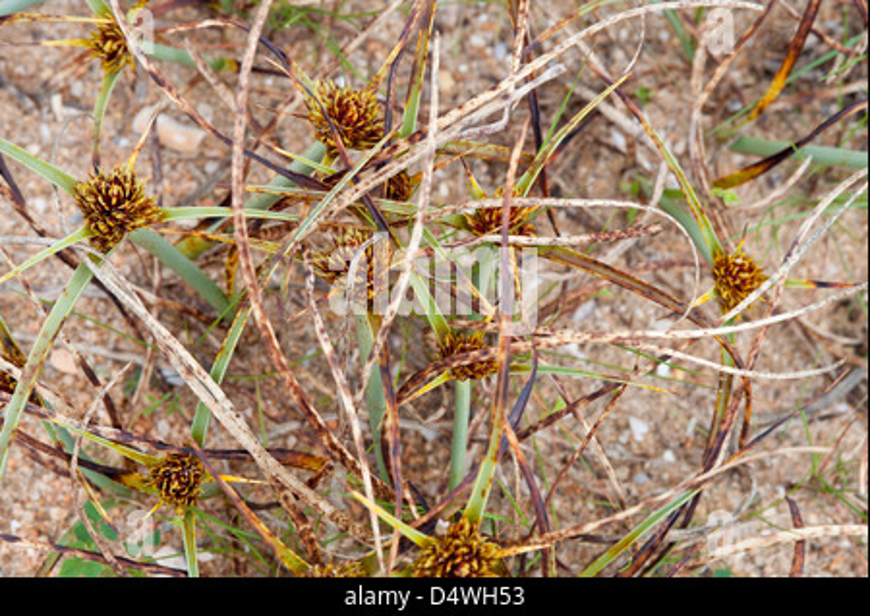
Q: What's the range from the camera to the spiky floret at pixel (115, 205)?
(1) 13.0 centimetres
(2) 8.0 centimetres
(3) 34.6 centimetres
(4) 21.2 centimetres
A: 4
Q: What's the range from the camera to the plant stem at pixel (372, 391)?
(1) 23.6 centimetres
(2) 15.3 centimetres
A: 1
Q: What's the range from the camera to the spot at (174, 404)?
(1) 14.6 centimetres
(2) 26.5 centimetres
(3) 8.0 centimetres
A: 2
Q: What's the range from the camera to the spot at (824, 367)?
(1) 29.8 centimetres
(2) 50.4 centimetres
A: 1
Q: What's the range from the camera to the spot at (362, 114)?
(1) 11.2 centimetres
(2) 5.6 centimetres
(3) 22.8 centimetres
A: 3
